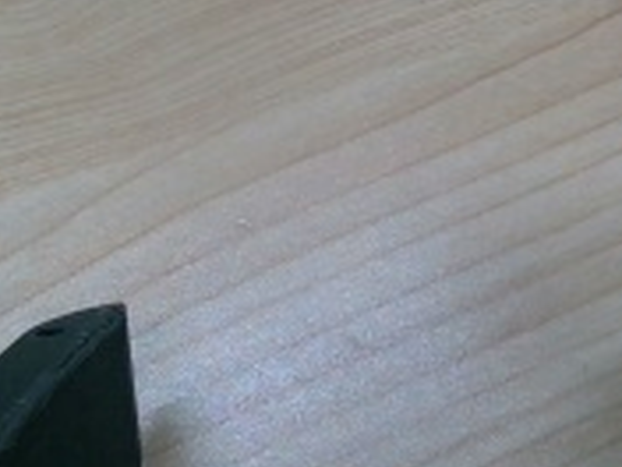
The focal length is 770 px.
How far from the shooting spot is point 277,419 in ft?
0.341

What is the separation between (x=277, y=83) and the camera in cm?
13.9

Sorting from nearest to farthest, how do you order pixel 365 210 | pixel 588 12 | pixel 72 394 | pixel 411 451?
pixel 72 394 → pixel 411 451 → pixel 365 210 → pixel 588 12

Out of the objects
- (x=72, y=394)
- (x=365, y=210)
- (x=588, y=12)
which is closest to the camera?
(x=72, y=394)

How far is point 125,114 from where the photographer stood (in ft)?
0.448

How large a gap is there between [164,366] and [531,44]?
0.088 m

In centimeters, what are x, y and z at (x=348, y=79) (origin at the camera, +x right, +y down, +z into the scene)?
(0.7, -2.7, 13.9)

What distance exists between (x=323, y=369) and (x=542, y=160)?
0.052 m

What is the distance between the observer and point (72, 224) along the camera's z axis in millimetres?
124

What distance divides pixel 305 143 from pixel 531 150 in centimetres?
3.8

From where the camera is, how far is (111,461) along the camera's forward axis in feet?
0.267

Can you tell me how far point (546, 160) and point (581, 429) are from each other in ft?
0.153

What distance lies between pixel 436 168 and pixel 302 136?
0.077 feet

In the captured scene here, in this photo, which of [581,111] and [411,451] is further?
[581,111]

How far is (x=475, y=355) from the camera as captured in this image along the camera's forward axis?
10.8cm

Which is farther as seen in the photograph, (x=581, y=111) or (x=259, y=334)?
(x=581, y=111)

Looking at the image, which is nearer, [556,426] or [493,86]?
[556,426]

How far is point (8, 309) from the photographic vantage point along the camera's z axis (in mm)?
116

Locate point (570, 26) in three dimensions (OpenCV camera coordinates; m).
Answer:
(0.049, -0.038, 0.145)

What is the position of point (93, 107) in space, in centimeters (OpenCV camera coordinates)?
(-3.7, -2.1, 13.8)

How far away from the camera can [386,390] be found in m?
0.105

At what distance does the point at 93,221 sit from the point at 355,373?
0.049 m

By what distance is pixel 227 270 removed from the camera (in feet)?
0.386
